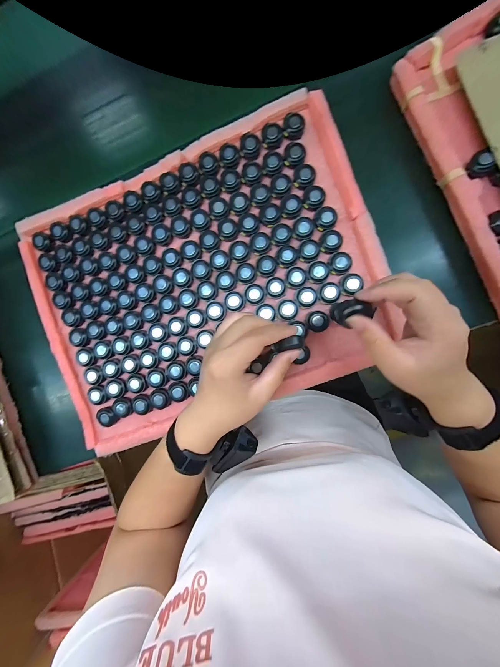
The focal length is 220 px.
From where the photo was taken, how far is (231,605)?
0.157 m

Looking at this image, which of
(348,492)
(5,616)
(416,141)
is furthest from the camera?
(5,616)

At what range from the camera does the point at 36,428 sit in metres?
0.381

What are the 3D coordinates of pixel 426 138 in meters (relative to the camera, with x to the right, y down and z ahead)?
(0.224, -0.248, 0.278)

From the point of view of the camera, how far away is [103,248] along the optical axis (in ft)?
1.095

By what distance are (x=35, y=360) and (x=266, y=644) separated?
51.3 cm

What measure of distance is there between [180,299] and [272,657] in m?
0.327

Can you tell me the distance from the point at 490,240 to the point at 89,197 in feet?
1.799

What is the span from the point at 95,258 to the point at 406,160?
472 millimetres

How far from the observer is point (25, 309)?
1.354 feet

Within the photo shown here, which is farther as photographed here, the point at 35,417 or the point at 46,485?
the point at 46,485

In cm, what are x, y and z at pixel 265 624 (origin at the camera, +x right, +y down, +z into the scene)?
(1.1, 19.1, 14.4)

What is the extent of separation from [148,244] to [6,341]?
1.055 ft

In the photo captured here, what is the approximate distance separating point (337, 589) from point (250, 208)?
0.394 m

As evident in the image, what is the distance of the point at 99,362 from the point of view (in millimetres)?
341

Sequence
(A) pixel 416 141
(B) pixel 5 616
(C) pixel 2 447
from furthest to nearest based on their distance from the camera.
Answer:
(B) pixel 5 616 > (C) pixel 2 447 > (A) pixel 416 141

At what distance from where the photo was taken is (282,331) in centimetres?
19.5

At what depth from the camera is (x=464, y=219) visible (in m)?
0.274

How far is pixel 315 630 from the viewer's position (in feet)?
0.450

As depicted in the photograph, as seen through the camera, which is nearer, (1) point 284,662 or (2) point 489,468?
(1) point 284,662

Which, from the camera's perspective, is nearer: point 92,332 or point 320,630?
point 320,630

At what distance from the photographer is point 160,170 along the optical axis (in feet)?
1.069

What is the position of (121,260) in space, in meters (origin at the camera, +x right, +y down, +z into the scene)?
(-0.191, -0.109, 0.325)
